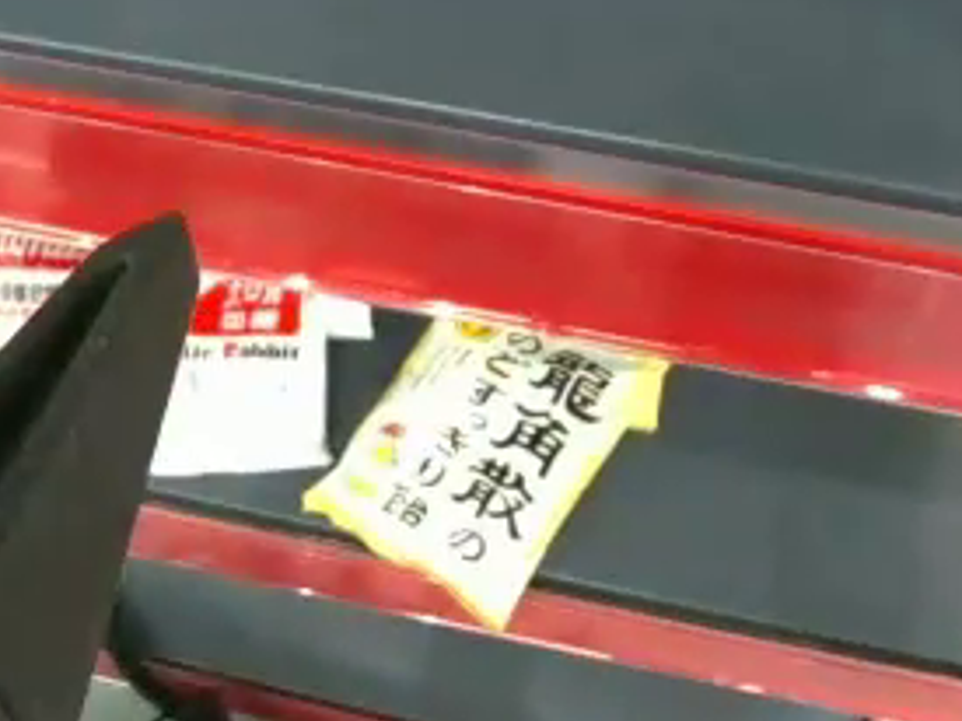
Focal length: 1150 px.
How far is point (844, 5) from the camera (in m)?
0.246
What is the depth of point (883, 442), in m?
0.636
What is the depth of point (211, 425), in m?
0.642
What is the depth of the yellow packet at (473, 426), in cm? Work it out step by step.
Actual span: about 12.4 cm
Edge pixels: (399, 371), (576, 502)
Span in the image = sqrt((576 - 399)^2 + (502 - 371)^2) = 220 px
Depth = focal length * actual span / span in the image = 1150 * 12.4 / 220 = 64.8 cm
